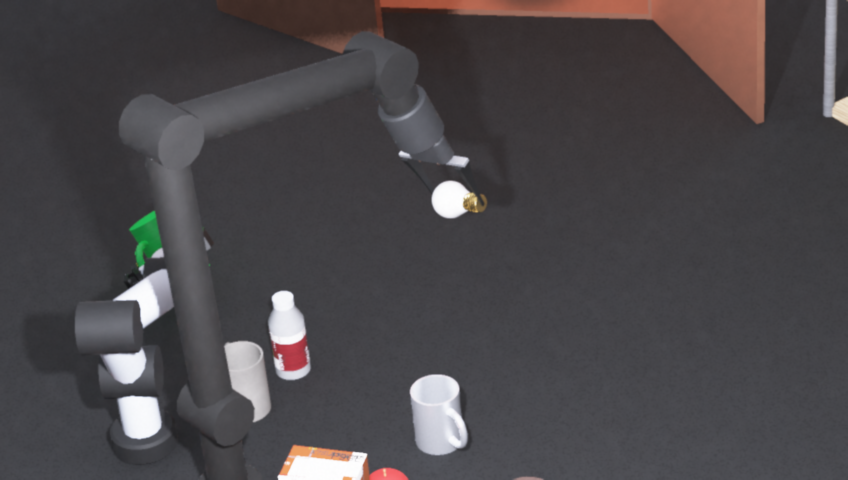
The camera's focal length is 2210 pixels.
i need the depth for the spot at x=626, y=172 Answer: The spot at x=626, y=172 has a depth from the camera of 11.8 feet.
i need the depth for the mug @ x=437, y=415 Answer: The mug @ x=437, y=415 has a depth from the camera of 9.9 feet.
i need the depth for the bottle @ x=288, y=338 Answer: The bottle @ x=288, y=338 has a depth from the camera of 10.5 feet.
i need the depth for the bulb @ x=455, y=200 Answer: The bulb @ x=455, y=200 has a depth from the camera of 10.2 feet.
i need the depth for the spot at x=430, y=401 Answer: The spot at x=430, y=401 has a depth from the camera of 10.2 feet.
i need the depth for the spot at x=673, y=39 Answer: The spot at x=673, y=39 has a depth from the camera of 12.9 feet.
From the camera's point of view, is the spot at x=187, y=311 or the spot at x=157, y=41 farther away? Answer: Depth comparison of the spot at x=157, y=41 and the spot at x=187, y=311: the farther is the spot at x=157, y=41.
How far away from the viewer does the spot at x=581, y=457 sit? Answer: From the viewpoint of this photo, the spot at x=581, y=457 is 10.0 feet away.
